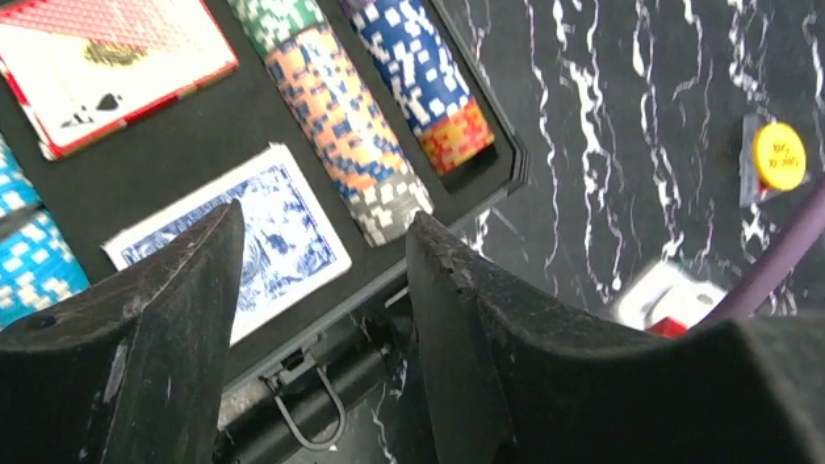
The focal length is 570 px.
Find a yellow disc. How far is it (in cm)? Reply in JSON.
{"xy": [779, 147], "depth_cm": 42.8}
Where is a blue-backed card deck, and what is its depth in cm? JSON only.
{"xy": [296, 256], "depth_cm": 25.7}
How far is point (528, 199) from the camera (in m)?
0.370
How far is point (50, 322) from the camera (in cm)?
7.5
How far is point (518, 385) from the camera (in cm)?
6.2
